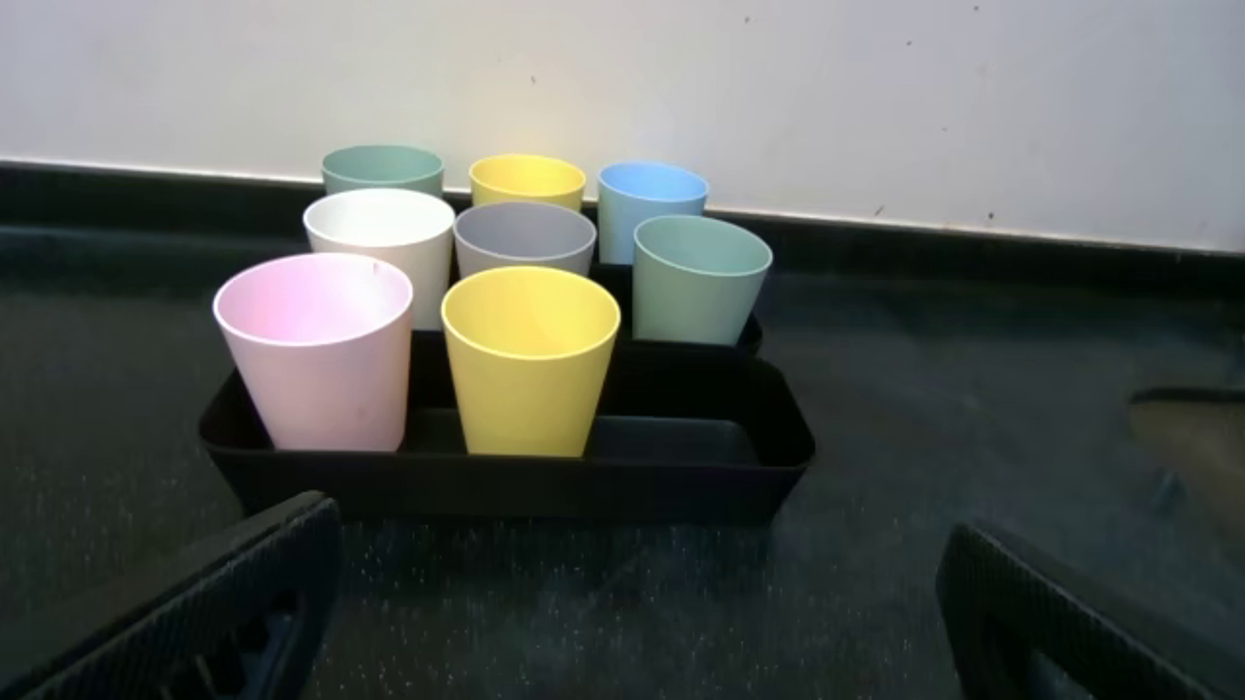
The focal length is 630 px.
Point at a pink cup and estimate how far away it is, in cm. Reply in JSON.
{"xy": [314, 312], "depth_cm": 29.7}
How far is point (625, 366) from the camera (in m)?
0.336
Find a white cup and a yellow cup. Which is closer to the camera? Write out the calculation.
White cup: at (386, 224), depth ≈ 36.3 cm
Yellow cup: at (530, 317), depth ≈ 30.3 cm
Compare the depths: 30.3 < 36.3
Closer: yellow cup
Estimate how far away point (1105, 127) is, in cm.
49.0
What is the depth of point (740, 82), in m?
0.450
